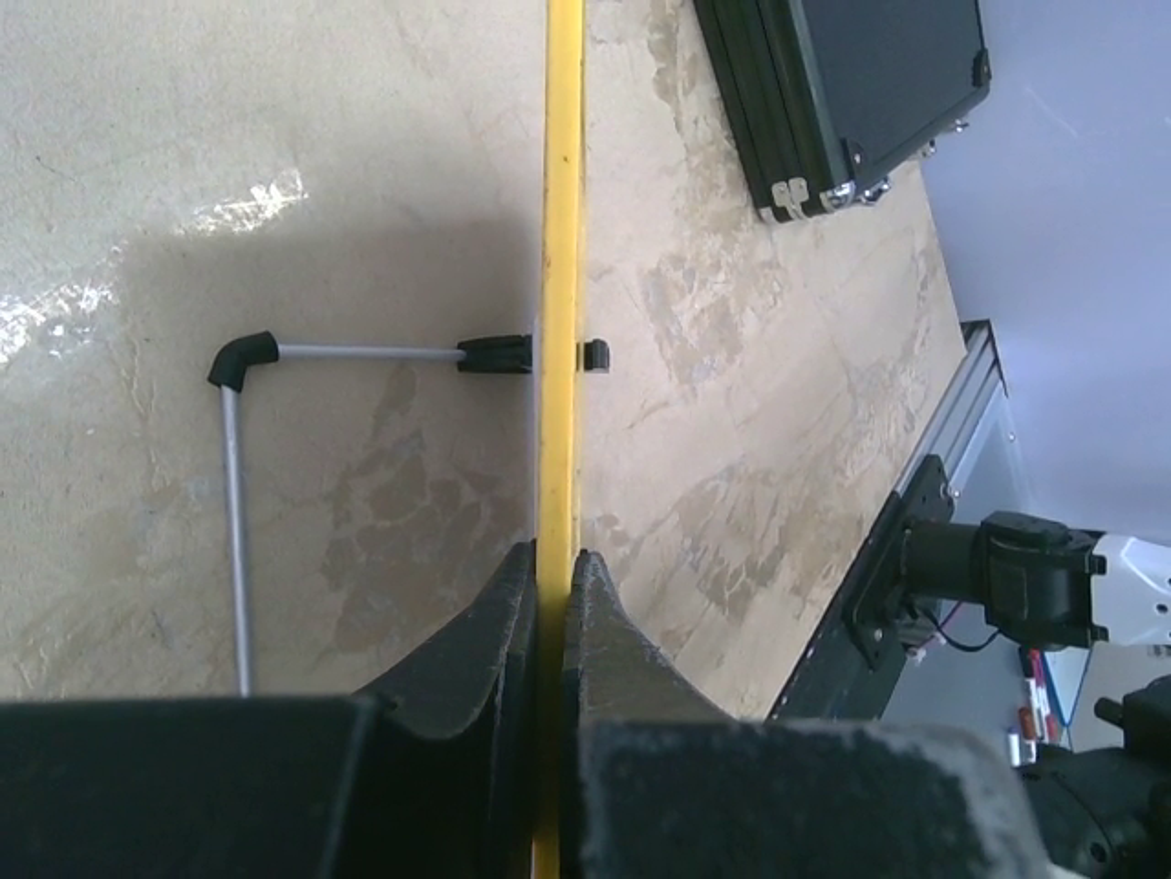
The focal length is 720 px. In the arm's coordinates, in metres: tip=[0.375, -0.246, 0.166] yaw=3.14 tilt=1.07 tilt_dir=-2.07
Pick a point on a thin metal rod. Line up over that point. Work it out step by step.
Thin metal rod: at (233, 466)
Spot straight below the gripper: (297, 523)
Error right in the image ≈ -0.023 m
Error up in the image ≈ 0.021 m
Image right, in the arm's axes = (cos(yaw), sin(yaw)) = (cos(3.14), sin(3.14)) = (-1.000, 0.002)
Image up, in the arm's axes = (-sin(yaw), cos(yaw)) = (-0.002, -1.000)
Move = error right * image right + error up * image up = -0.023 * (-1.000, 0.002) + 0.021 * (-0.002, -1.000) = (0.023, -0.021) m
New position = tip + move = (0.375, -0.246) + (0.023, -0.021) = (0.398, -0.267) m
Length of the move = sqrt(0.023^2 + (-0.021)^2) = 0.031 m
Lined up already (within 0.02 m)? 0.031 >= 0.02, so no
